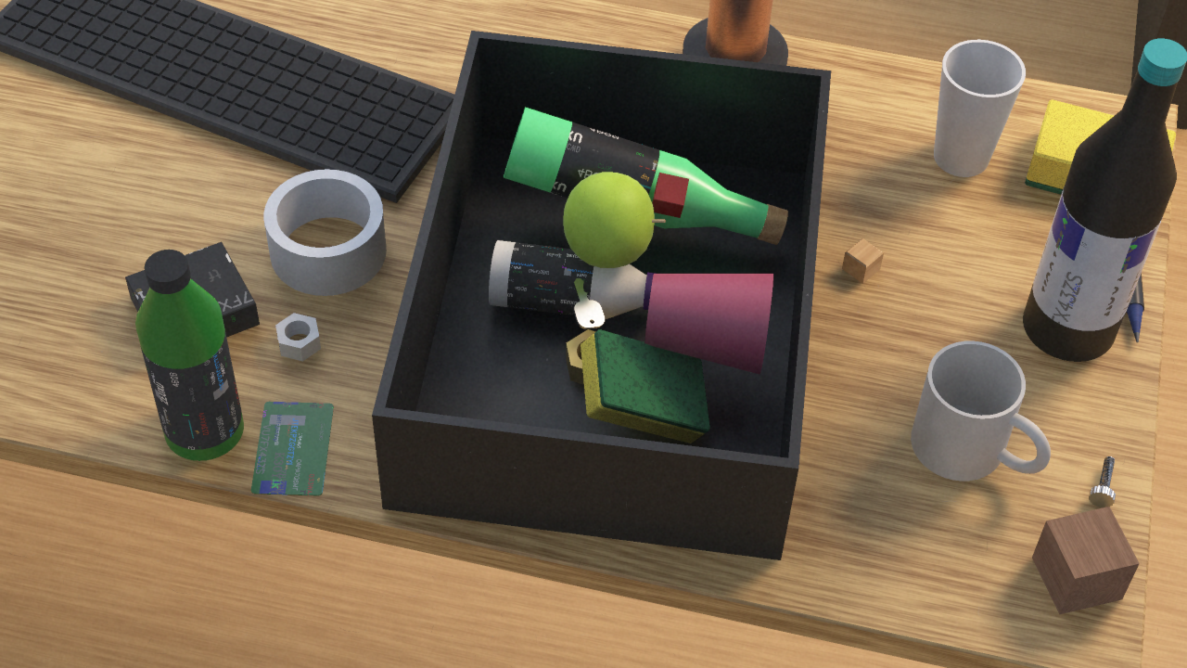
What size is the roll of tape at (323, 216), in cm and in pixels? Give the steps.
Real size: about 10.7 cm
Edge pixels: (319, 169), (331, 294)
Size in pixels = sqrt((331 - 319)^2 + (294 - 169)^2) = 126 px
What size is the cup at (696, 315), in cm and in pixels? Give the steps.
Real size: about 9.1 cm
Edge pixels: (648, 309), (768, 324)
Size in pixels = sqrt((768 - 648)^2 + (324 - 309)^2) = 121 px
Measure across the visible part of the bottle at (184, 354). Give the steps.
Real size: about 5.9 cm
Edge pixels: (146, 364), (227, 344)
Size in pixels = sqrt((227 - 146)^2 + (364 - 344)^2) = 83 px
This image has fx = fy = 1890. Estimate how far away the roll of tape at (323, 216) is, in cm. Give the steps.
Distance = focal length * real size / size in pixels = 1890 * 10.7 / 126 = 160.5 cm
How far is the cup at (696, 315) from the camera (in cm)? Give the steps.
Distance = focal length * real size / size in pixels = 1890 * 9.1 / 121 = 142.1 cm
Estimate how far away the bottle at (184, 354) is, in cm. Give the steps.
Distance = focal length * real size / size in pixels = 1890 * 5.9 / 83 = 134.3 cm
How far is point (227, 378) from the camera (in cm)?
139.4
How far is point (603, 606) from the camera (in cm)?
225.1
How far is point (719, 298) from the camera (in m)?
1.418
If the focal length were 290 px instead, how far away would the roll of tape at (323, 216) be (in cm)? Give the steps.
Distance = focal length * real size / size in pixels = 290 * 10.7 / 126 = 24.6 cm
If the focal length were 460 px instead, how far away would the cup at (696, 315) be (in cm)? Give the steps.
Distance = focal length * real size / size in pixels = 460 * 9.1 / 121 = 34.6 cm
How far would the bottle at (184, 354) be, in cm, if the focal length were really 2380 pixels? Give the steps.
Distance = focal length * real size / size in pixels = 2380 * 5.9 / 83 = 169.2 cm
